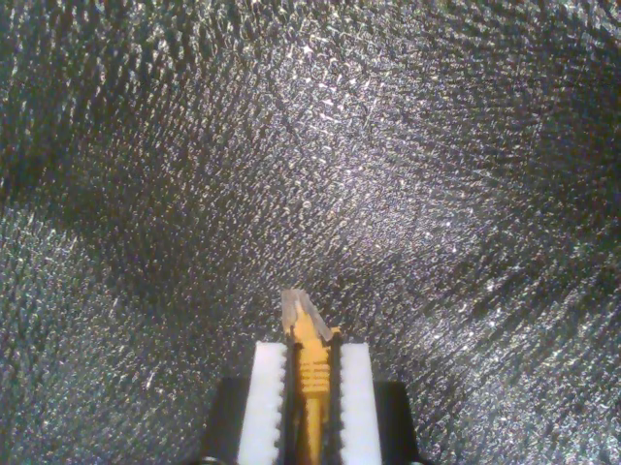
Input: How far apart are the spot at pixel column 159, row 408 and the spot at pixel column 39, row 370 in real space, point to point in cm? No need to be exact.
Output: 9 cm
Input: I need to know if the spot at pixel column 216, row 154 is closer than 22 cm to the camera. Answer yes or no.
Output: no
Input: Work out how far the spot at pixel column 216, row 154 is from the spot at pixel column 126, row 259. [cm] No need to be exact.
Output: 9 cm
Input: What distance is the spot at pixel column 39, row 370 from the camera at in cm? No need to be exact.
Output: 38 cm
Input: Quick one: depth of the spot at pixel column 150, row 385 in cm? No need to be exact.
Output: 36 cm
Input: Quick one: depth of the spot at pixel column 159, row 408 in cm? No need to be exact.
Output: 36 cm
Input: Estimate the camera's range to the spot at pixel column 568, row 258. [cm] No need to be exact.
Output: 33 cm
